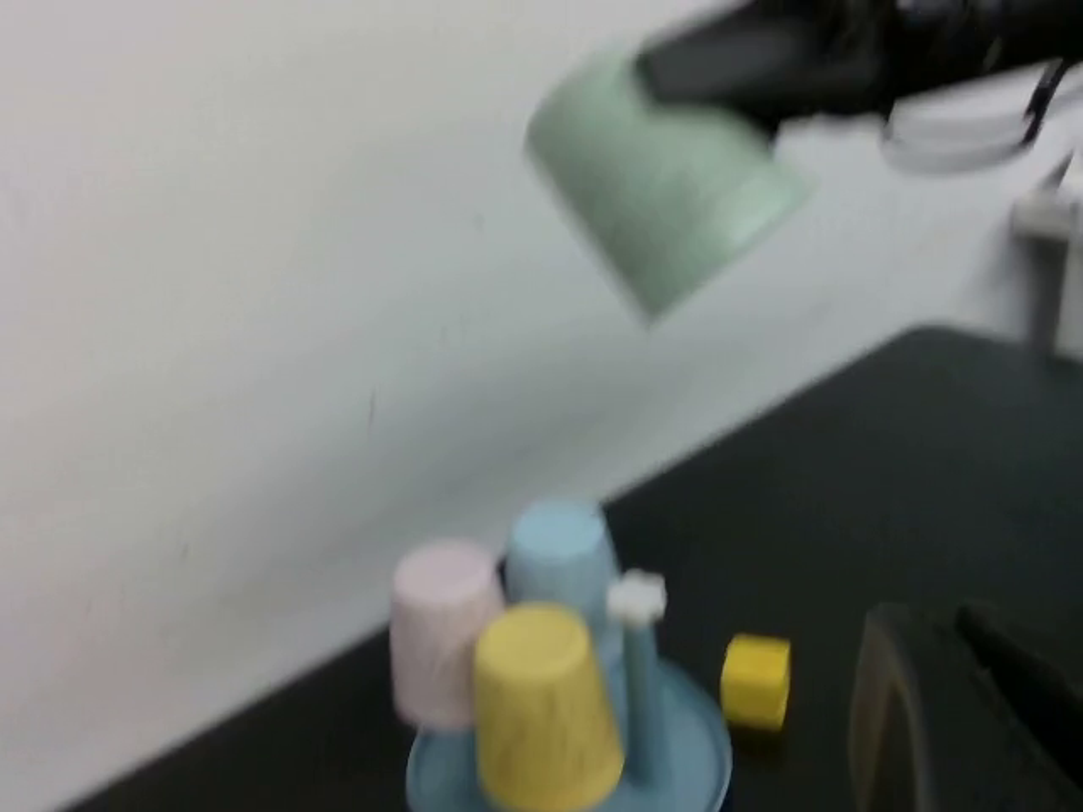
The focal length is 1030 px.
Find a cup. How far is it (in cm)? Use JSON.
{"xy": [550, 757], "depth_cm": 50.3}
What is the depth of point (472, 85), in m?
0.67
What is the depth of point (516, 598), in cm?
59.4
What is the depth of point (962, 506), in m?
0.83
